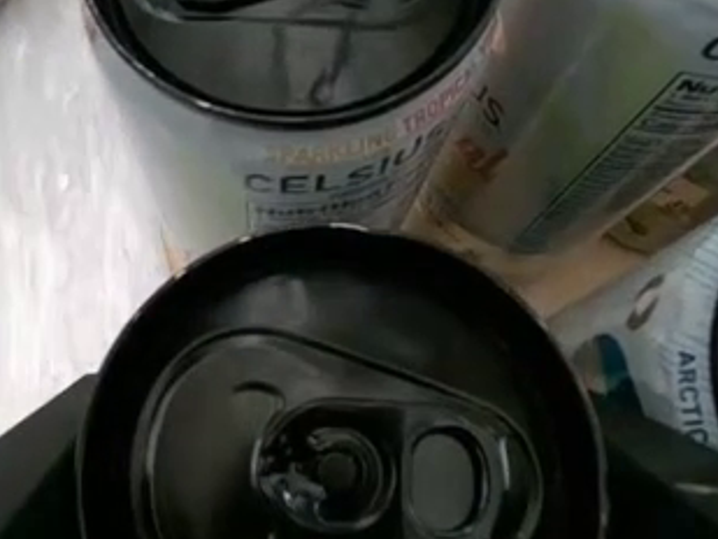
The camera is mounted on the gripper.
**Question:** Need the closer of point 507,242 and the black-topped can at 340,468 to the camera.
**Answer:** the black-topped can at 340,468

**Question:** Work out whether point 89,170 or point 540,133 is the more distant one.
**Answer:** point 89,170

**Question:** Let me know the depth of point 498,493. I need it in cm. No need to be exact.
**Answer:** 8 cm

**Question:** Seen from the camera, which is farther off, point 170,184 or point 289,417?
**Answer:** point 170,184

**Question:** What's the 3D distance point 89,170 to the black-topped can at 340,468 in cm? No need to be exact.
**Answer:** 24 cm

**Question:** Give an estimate of the distance between point 252,400 and point 540,133. I need it in cm. No need to be exact.
**Answer:** 10 cm

**Question:** I want to know how far point 289,417 is from point 170,184. I need it in cm. No need to be exact.
**Answer:** 5 cm

